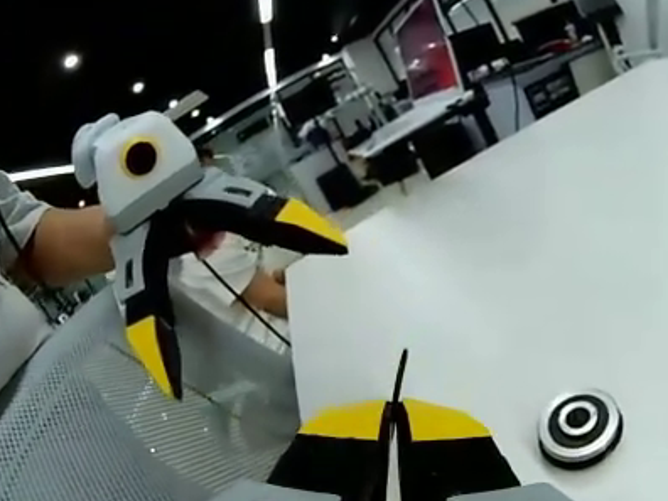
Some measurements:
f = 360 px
[request] How do the spot at pixel column 616, row 203 and the spot at pixel column 542, row 447 compare, which is closer to the camera?
[reply] The spot at pixel column 542, row 447
[request] How much distance lies between the spot at pixel column 616, row 203 and the spot at pixel column 542, row 447, point to point?
[reply] 10.4 in
[request] How far would I have to move to get from the spot at pixel column 314, row 183 to the spot at pixel column 653, row 373 in a straight line?
[reply] 143.6 in
[request] how about the spot at pixel column 565, row 265, is it farther than 6.4 in from the camera
True or false?
[reply] True
[request] Given the spot at pixel column 314, row 183 and the spot at pixel column 628, row 10, return the one farther from the camera.
[reply] The spot at pixel column 314, row 183
[request] Depth check: is the spot at pixel column 186, row 183 in front of the spot at pixel column 653, row 373 from the camera's point of view? True or false?
[reply] False
